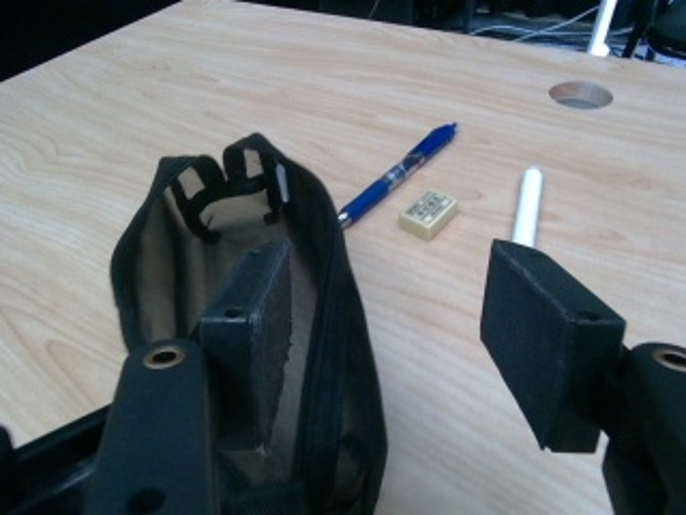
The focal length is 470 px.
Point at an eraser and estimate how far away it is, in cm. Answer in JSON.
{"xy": [429, 213], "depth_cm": 28.2}
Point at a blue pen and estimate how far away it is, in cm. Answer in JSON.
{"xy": [442, 134], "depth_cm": 34.9}
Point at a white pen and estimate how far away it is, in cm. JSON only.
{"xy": [530, 187], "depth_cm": 29.7}
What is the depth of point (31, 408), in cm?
22.5
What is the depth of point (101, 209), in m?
0.333
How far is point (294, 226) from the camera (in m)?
0.283
